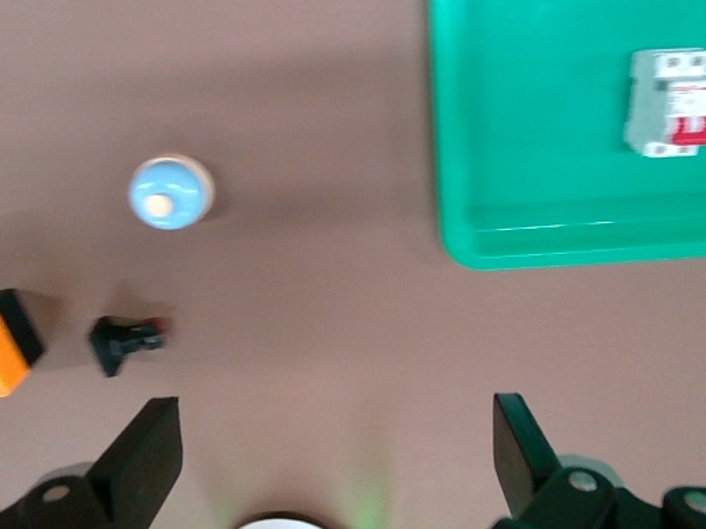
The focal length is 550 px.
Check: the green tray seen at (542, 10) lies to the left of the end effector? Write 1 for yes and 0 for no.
0
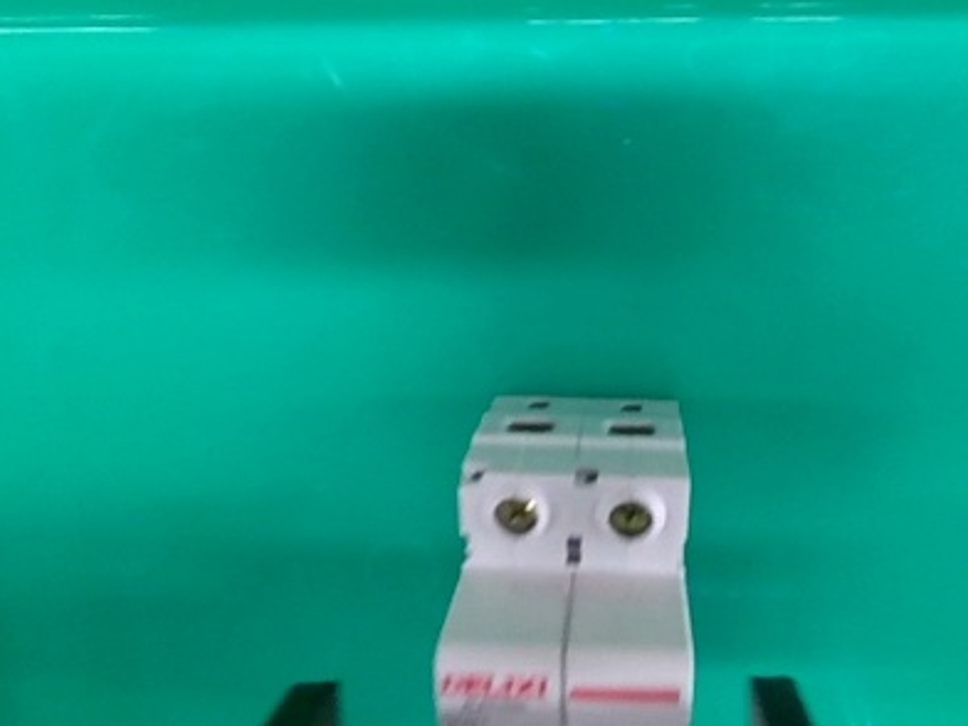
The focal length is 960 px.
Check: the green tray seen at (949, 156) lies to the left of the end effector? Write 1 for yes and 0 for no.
0
